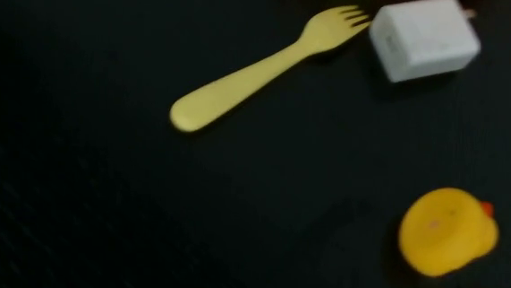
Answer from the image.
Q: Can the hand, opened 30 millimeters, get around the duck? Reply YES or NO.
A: NO
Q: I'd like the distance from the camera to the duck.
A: 299 millimeters
